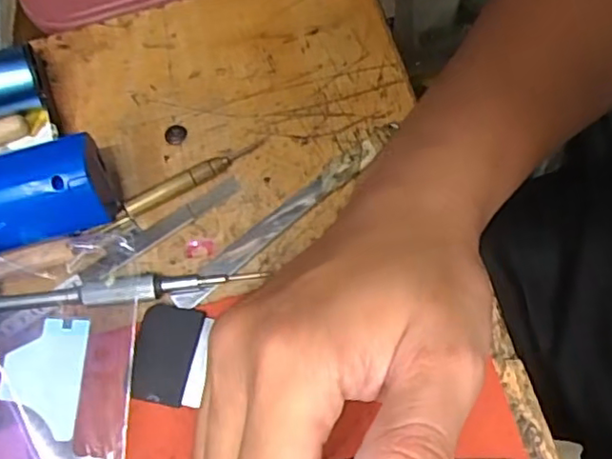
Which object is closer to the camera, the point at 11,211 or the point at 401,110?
the point at 11,211

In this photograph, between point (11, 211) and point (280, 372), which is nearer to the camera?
point (280, 372)

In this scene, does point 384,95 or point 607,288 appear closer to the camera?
point 384,95

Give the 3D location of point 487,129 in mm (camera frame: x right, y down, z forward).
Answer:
(67, -37, 228)

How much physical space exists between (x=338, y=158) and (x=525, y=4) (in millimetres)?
108

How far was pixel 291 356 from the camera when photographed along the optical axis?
0.169 metres

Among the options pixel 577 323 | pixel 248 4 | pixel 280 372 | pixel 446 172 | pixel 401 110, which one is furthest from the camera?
pixel 577 323

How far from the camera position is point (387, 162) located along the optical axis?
0.779ft

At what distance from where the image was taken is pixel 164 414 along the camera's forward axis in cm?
24.7

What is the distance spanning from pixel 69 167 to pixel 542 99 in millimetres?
188

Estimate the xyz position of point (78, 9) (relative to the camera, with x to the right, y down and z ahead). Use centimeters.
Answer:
(-13.6, -13.1, 37.2)

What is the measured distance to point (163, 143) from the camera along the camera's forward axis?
302mm

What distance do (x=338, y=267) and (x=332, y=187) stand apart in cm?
9.4

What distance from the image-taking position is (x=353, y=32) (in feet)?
1.033

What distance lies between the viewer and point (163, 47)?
1.061 ft

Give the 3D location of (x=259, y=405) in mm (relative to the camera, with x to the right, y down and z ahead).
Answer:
(-13, 49, 171)

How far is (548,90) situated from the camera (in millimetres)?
246

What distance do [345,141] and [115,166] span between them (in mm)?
112

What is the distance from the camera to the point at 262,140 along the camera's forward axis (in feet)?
0.974

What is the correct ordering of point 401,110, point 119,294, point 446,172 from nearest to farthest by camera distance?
point 446,172 → point 119,294 → point 401,110

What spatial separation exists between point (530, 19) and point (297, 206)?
12.9cm

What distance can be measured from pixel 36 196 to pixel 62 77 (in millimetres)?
105

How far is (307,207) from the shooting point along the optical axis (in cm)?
28.1
